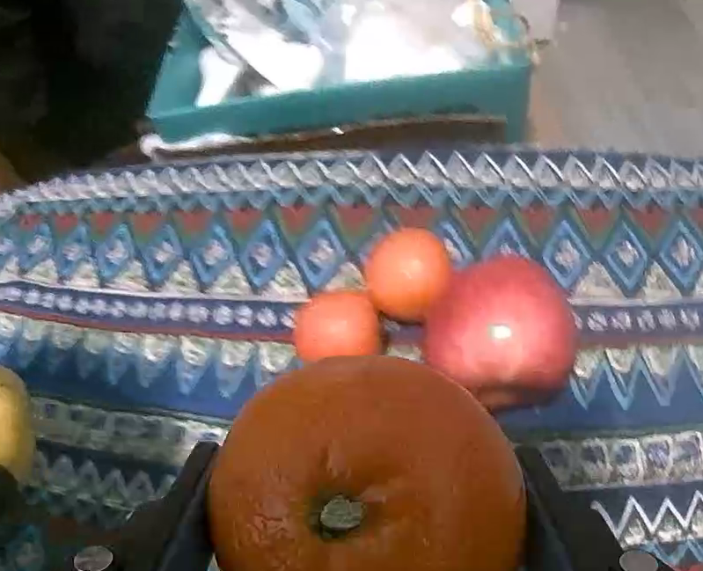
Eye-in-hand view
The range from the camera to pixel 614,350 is 27 cm.
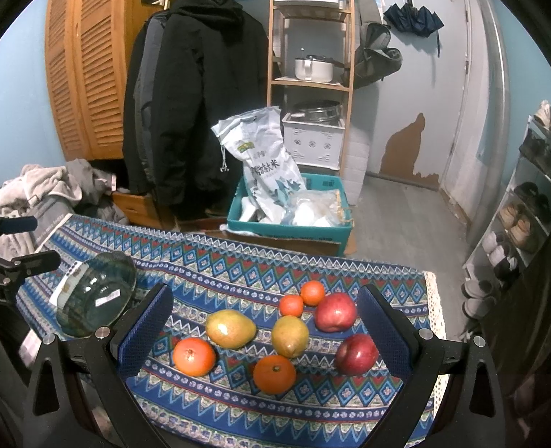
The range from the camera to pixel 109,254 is 42 cm.
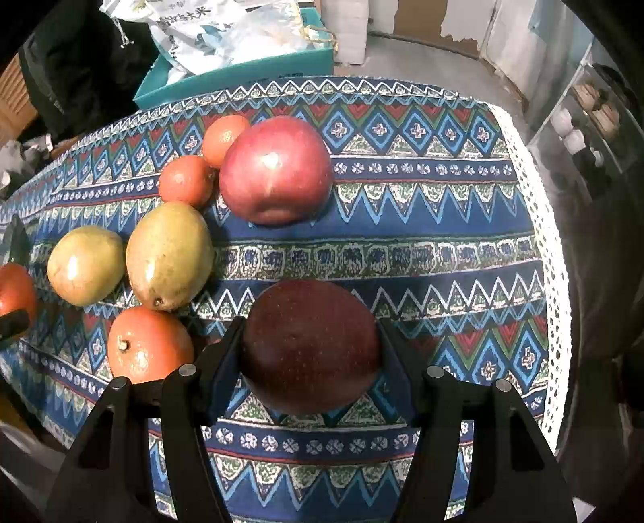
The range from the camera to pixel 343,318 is 9 cm.
